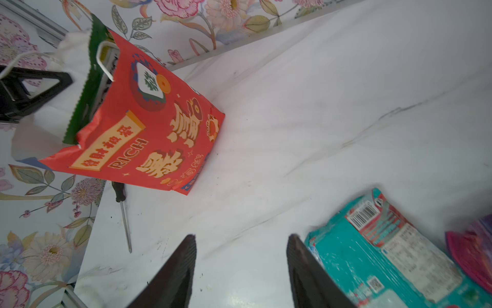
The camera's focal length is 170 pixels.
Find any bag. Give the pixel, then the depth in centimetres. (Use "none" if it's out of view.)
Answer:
149,138, 23.8cm
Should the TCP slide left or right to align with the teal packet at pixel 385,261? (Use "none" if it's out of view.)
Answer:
right
